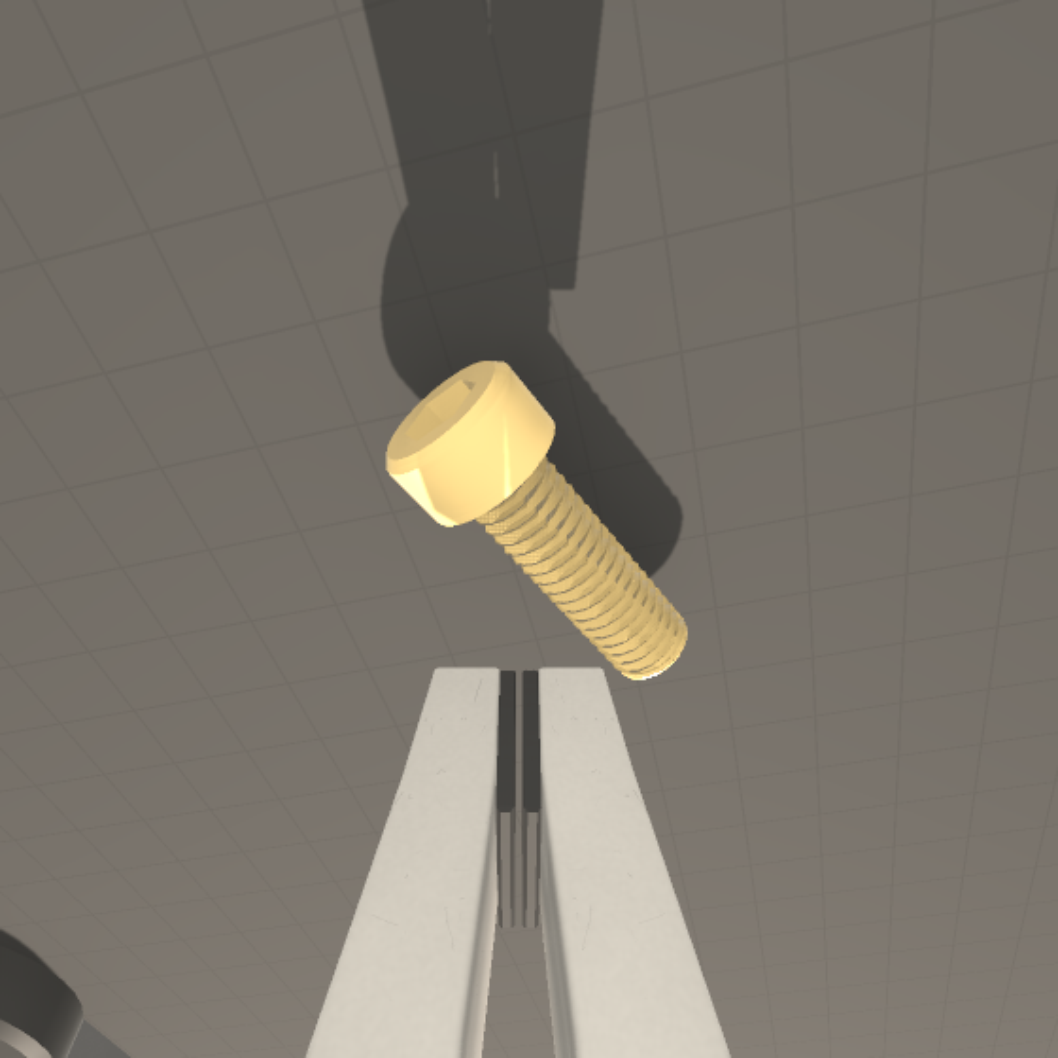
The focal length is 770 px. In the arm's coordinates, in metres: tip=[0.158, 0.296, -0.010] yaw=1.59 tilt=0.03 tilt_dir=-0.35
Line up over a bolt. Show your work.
Bolt: at (535, 514)
Where the gripper would land: (522, 537)
Offset right in the picture ≈ 0.002 m
Offset up in the picture ≈ 0.017 m
Picture right, in the arm's axes = (cos(yaw), sin(yaw)) = (cos(1.59), sin(1.59)) = (-0.019, 1.000)
Picture up, in the arm's axes = (-sin(yaw), cos(yaw)) = (-1.000, -0.019)
Move = offset right * picture right + offset up * picture up = 0.002 * (-0.019, 1.000) + 0.017 * (-1.000, -0.019) = (-0.017, 0.002) m
Target = tip + move = (0.158, 0.296) + (-0.017, 0.002) = (0.141, 0.298) m
Length of the move = sqrt((-0.017)^2 + 0.002^2) = 0.017 m
Lined up before moving (within 0.02 m)? 0.017 < 0.02, so yes
